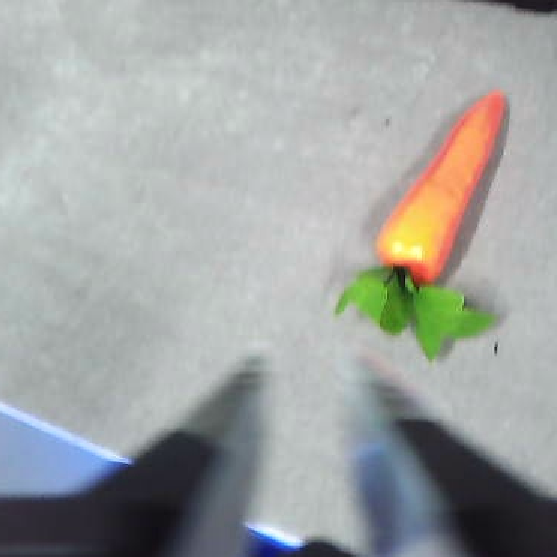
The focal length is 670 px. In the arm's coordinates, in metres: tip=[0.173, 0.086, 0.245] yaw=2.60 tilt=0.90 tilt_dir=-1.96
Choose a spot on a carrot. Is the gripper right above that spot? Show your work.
Carrot: pixel (418, 237)
Spot straight below the gripper: (388, 524)
Gap right in the image ~ 0.025 m
Gap up in the image ~ 0.137 m
Image right, in the arm's axes = (cos(yaw), sin(yaw)) = (cos(2.60), sin(2.60)) = (-0.857, 0.516)
Image up, in the arm's axes = (-sin(yaw), cos(yaw)) = (-0.516, -0.857)
Move = gap right * image right + gap up * image up = 0.025 * (-0.857, 0.516) + 0.137 * (-0.516, -0.857) = (-0.092, -0.105) m
New position = tip + move = (0.173, 0.086) + (-0.092, -0.105) = (0.081, -0.019) m
Distance to move = sqrt((-0.092)**2 + (-0.105)**2) = 0.140 m
Lined up (within 0.02 m)? 0.140 >= 0.02, so no
